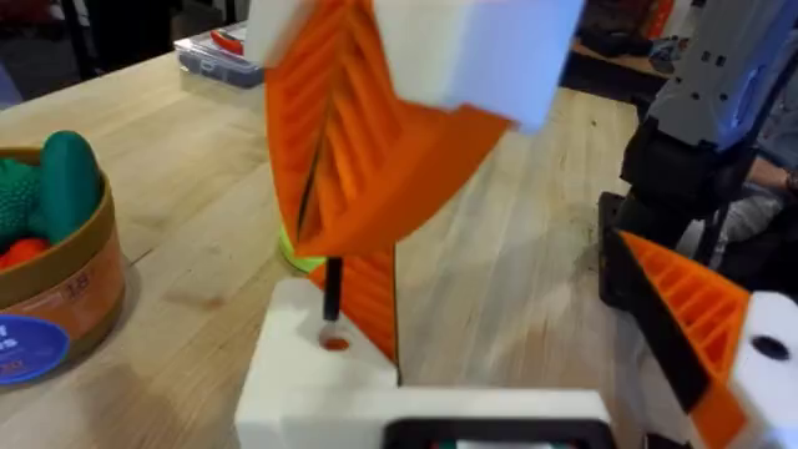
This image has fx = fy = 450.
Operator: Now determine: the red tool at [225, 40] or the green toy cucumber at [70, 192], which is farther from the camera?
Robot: red tool
